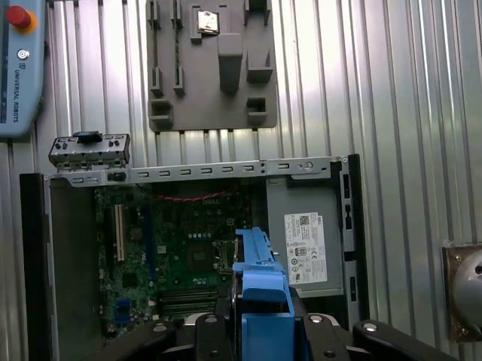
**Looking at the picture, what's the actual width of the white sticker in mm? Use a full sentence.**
The real width of the white sticker is roughly 41 millimetres.

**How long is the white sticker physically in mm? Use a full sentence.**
The real-world length of the white sticker comes to approximately 78 millimetres.

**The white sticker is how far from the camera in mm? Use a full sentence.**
The camera is separated from the white sticker by 330 millimetres.

